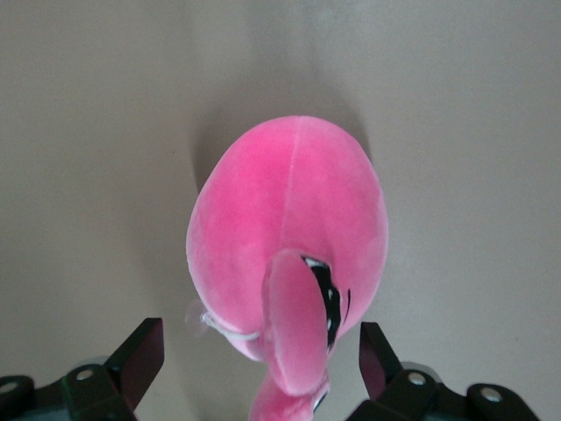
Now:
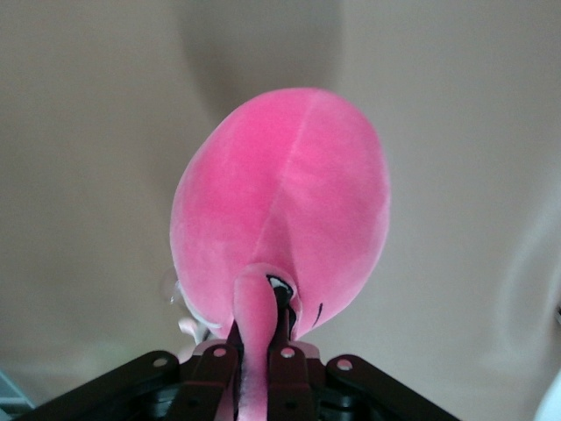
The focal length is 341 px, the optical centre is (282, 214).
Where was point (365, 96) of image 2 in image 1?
[429, 270]
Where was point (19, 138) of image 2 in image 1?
[29, 282]
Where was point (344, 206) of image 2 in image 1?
moved
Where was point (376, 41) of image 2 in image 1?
[445, 216]
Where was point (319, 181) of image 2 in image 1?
moved
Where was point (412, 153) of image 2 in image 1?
[483, 330]
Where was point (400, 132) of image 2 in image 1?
[468, 307]
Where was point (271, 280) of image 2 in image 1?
moved
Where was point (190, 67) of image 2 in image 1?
hidden
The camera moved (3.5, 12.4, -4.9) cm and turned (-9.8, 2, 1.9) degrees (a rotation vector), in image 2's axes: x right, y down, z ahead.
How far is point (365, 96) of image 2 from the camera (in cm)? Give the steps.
In image 1: (429, 270)
Lens distortion: small
With the camera's turn undone = (429, 270) rotated by (9.8, -2, -1.9) degrees = (414, 206)
Disparity in y = 206 - 96 = 110 px
Pixels from centre = 206 - 214 = -8 px
Depth = (focal length · move down - pixels from centre · move ahead) / disparity = (341 · 12.4 - (-8) · (-4.9)) / 110 = (4228.4 - 39.2) / 110 = 4189.2 / 110 = 38.1 cm
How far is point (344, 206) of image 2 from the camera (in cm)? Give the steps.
In image 1: it moved, so can't triangulate
Depth by eye ≈ 18.5 cm
